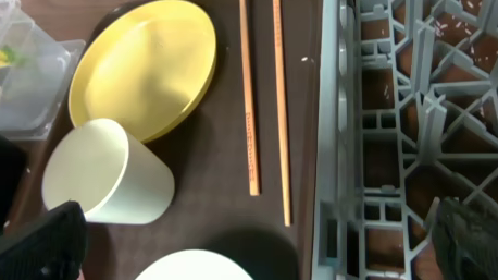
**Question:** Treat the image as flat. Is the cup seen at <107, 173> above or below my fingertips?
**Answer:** Above

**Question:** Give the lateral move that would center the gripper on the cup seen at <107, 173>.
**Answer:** Left 11.8 cm

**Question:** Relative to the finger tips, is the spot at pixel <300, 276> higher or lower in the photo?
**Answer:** Lower

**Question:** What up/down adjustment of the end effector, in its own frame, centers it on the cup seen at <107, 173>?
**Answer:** Down 9.8 cm

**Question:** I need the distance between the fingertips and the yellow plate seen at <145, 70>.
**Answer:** 33.8 cm

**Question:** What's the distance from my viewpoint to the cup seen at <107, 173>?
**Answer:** 28.2 cm

